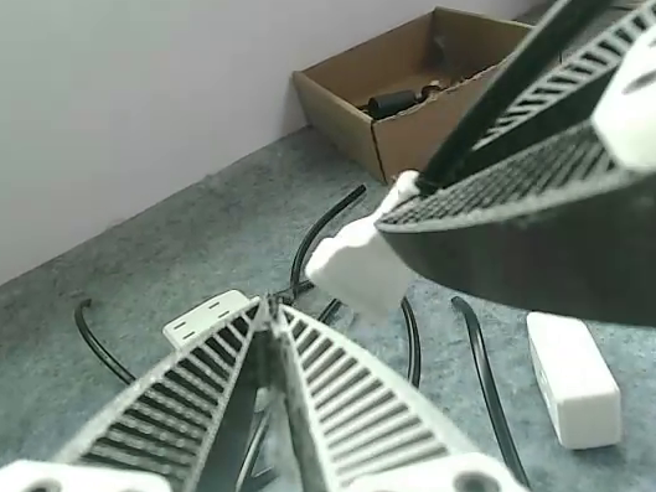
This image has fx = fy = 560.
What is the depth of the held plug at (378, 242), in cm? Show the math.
Physical span ≈ 2.0 cm
Edges: (358, 219), (411, 281)
Span in the image = sqrt((411 - 358)^2 + (281 - 219)^2) = 82 px
Depth = focal length * physical span / span in the image = 560 * 2.0 / 82 = 13.7 cm
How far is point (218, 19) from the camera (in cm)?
44.5
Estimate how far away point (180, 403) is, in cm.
9.3
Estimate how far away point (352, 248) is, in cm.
13.2
